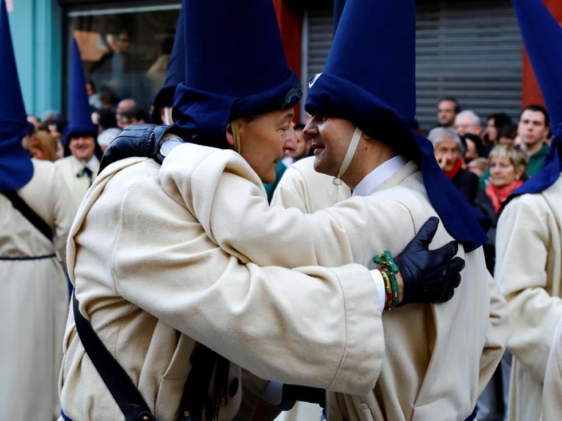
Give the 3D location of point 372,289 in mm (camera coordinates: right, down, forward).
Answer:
(248, 216, 2276)

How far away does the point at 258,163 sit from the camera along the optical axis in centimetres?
274

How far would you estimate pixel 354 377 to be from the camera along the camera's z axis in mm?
2240

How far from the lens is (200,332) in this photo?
2.22 meters

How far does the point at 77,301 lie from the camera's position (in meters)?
2.55

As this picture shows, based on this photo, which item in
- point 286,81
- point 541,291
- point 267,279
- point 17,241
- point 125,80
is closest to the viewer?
point 267,279

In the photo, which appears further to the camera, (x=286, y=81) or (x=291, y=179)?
(x=291, y=179)

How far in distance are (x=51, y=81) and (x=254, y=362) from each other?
12009mm

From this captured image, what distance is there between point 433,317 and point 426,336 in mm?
96

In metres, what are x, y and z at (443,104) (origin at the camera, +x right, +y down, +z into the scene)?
(1.66, -1.08, 8.52)

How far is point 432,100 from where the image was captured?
9.99 m

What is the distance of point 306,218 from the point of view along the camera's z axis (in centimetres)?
237

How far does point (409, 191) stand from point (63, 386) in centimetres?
123

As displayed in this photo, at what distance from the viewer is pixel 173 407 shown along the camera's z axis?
8.05 ft

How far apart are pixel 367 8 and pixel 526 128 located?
15.8 ft

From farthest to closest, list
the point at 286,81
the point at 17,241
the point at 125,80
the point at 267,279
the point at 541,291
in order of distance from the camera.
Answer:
the point at 125,80
the point at 17,241
the point at 541,291
the point at 286,81
the point at 267,279

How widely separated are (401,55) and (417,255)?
73cm

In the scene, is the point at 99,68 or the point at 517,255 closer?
the point at 517,255

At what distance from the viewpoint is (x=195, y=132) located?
2.56 metres

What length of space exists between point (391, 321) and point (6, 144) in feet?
13.7

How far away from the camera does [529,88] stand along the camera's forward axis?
8.53 meters

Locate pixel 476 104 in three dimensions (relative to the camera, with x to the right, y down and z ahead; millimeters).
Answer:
(2274, -1233, 9706)

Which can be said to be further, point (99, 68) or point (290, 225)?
point (99, 68)
